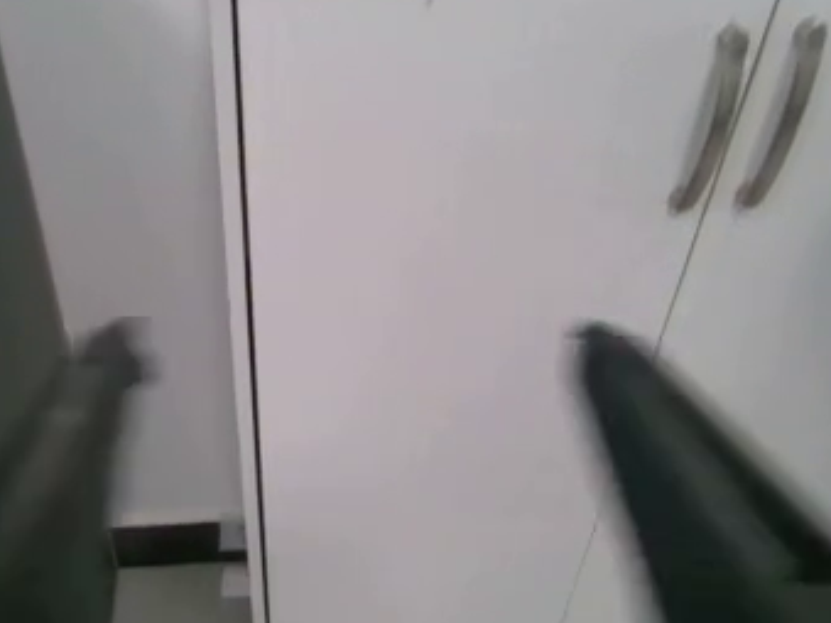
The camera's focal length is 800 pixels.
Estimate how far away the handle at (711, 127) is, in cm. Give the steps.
Real size: about 9.5 cm
Endpoints: (688, 206), (741, 27)
Size in the image = sqrt((741 - 688)^2 + (206 - 27)^2) = 187 px
Distance from the camera = focal length * real size / size in the image = 800 * 9.5 / 187 = 40.6 cm
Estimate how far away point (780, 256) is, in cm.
47.5
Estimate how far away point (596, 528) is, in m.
0.630
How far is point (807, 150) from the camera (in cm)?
43.0
